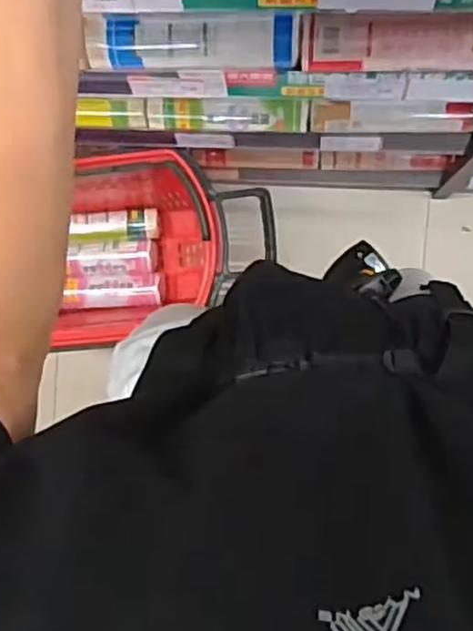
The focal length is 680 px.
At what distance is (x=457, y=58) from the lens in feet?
2.393

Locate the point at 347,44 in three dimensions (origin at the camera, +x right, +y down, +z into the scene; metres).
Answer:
(0.117, -0.289, 0.736)

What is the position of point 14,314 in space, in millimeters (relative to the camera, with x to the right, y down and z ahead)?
(-126, 0, 382)

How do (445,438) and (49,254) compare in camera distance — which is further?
(49,254)

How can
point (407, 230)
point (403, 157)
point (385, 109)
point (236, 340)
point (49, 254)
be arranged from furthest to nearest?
point (407, 230), point (403, 157), point (385, 109), point (236, 340), point (49, 254)

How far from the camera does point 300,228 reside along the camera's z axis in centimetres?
145.7

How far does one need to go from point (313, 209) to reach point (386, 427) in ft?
3.735

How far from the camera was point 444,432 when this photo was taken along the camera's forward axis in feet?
1.133

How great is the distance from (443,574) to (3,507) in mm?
171

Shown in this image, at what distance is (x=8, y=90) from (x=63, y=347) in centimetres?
113.4

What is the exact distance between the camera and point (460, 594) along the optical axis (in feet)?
0.752

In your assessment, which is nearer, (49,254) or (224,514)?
(224,514)

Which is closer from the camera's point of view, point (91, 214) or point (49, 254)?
point (49, 254)

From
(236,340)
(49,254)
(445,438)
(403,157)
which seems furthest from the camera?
(403,157)

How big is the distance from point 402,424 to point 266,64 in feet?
1.815

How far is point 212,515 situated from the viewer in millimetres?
273

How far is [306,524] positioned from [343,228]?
1.226m

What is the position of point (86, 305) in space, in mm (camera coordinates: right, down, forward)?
(-310, -20, 1399)

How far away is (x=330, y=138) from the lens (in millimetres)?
1072

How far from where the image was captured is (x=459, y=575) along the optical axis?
0.238 m

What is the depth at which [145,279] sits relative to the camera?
4.534ft

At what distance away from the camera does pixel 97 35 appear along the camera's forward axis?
2.461 feet

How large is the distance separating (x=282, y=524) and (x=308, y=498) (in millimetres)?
20
